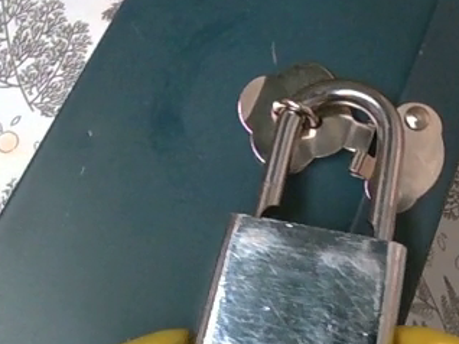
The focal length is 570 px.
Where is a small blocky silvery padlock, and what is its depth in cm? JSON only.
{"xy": [299, 321], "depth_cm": 8.7}
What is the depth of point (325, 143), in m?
0.113
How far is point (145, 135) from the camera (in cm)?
11.2
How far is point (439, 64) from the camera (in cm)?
11.7
